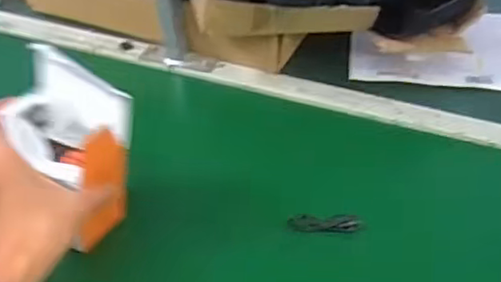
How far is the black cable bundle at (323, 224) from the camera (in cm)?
66.9
